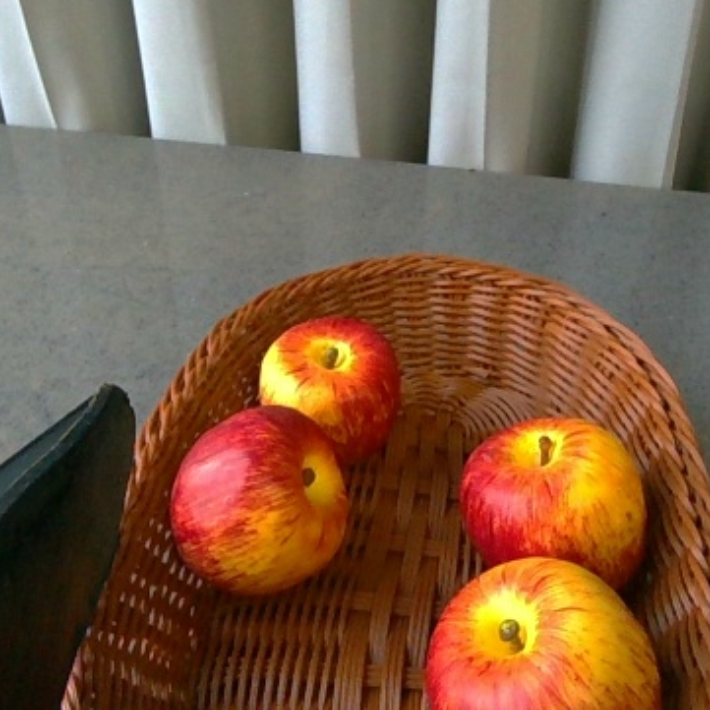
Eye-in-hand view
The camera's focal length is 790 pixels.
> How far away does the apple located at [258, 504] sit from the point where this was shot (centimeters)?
Approx. 29.2 centimeters
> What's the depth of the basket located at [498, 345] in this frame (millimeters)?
Approx. 443 millimeters
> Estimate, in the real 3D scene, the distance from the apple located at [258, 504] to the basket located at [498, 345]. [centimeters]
Approx. 19.4 centimeters
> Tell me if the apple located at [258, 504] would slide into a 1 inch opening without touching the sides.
No
